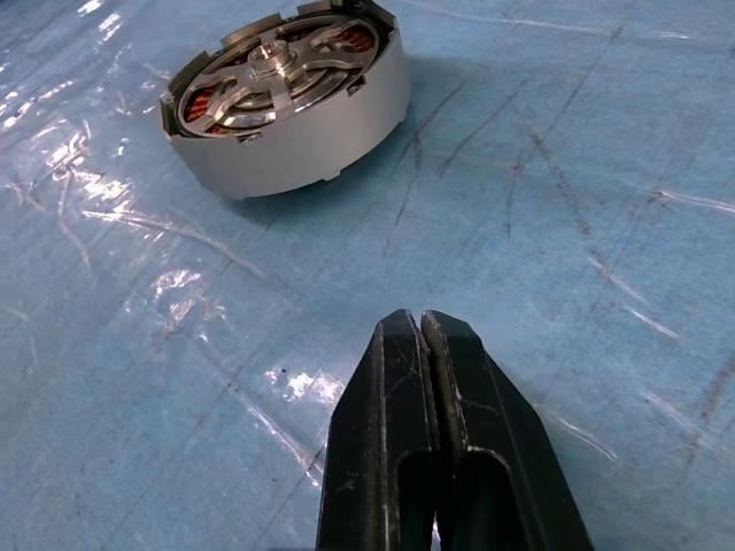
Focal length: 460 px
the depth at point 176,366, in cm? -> Around 14.9 cm.
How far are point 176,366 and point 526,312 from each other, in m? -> Around 0.110 m.
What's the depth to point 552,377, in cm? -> Around 10.6 cm.
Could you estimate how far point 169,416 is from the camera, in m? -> Around 0.139 m.
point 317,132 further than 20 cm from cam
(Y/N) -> N.
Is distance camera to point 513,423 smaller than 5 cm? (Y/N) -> N.
